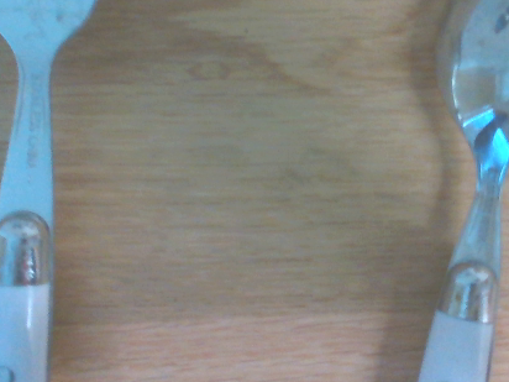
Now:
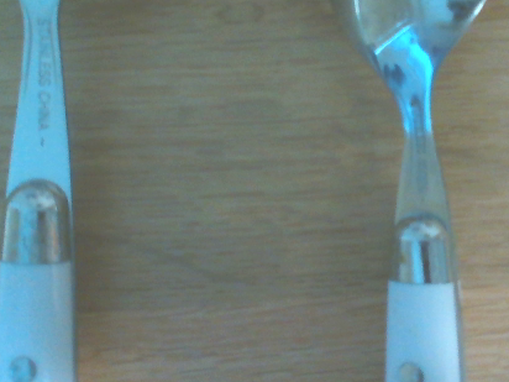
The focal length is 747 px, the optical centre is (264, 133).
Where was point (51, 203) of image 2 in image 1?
[34, 232]
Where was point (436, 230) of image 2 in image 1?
moved
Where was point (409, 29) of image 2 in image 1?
moved
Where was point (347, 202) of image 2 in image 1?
[291, 238]
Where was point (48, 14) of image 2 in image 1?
[43, 68]
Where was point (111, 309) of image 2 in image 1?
[80, 325]
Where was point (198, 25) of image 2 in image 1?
[170, 79]
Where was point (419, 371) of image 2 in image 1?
moved
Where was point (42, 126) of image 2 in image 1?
[30, 165]
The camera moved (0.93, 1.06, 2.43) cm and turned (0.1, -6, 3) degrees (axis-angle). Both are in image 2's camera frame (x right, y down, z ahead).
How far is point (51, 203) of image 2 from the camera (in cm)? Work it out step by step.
Match in image 1: (34, 232)
Lens distortion: small
With the camera's turn undone = (34, 232) rotated by (-0.1, 6, -3) degrees = (123, 240)
Parallax in x = 123 - 51 = 72 px
Pixels from centre = 123 - 264 = -141 px
Depth = (focal length × move right - pixels from centre × move ahead) / parallax = (747 × 0.93 - (-141) × 2.43) / 72 = (694.71 - (-342.63)) / 72 = 1037.34 / 72 = 14.4 cm
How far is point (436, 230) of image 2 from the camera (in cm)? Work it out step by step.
Match in image 1: it moved, so can't triangulate
Depth by eye ≈ 13.1 cm
